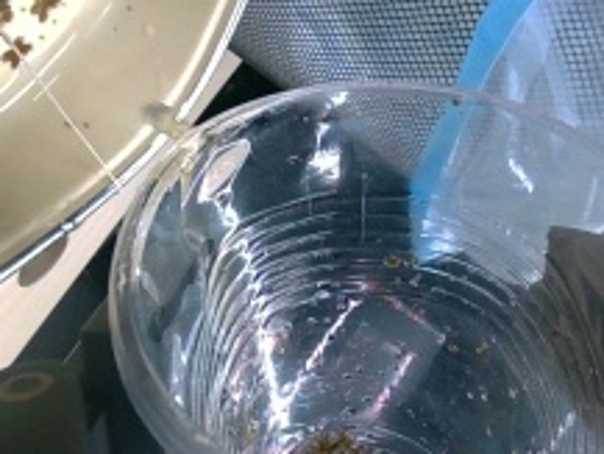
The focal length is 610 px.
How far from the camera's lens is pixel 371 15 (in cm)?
28.7

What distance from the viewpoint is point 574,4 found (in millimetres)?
235

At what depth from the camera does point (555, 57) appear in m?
0.244

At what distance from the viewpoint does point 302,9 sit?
30.6cm

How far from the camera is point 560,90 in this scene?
0.248 m

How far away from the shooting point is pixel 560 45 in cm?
24.2

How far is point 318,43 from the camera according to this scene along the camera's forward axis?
31.4 centimetres

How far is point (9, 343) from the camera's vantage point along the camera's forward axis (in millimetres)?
456
